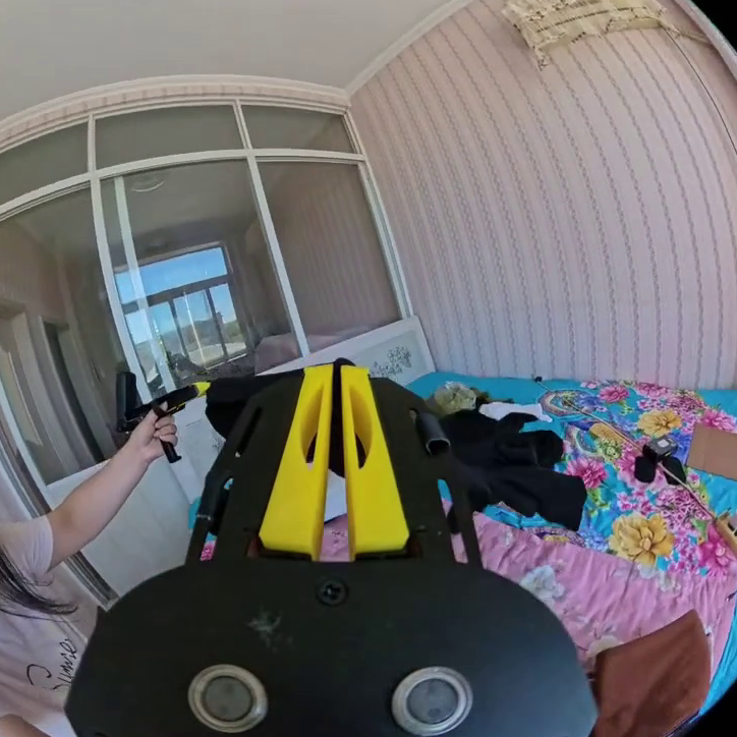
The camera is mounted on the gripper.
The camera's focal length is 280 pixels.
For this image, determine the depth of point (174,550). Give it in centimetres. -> 120 cm.
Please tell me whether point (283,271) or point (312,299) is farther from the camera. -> Point (312,299).
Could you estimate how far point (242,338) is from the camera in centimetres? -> 150 cm.
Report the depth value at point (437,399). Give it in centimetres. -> 148 cm.
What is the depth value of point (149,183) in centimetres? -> 100 cm.
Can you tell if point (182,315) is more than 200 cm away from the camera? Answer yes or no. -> No.
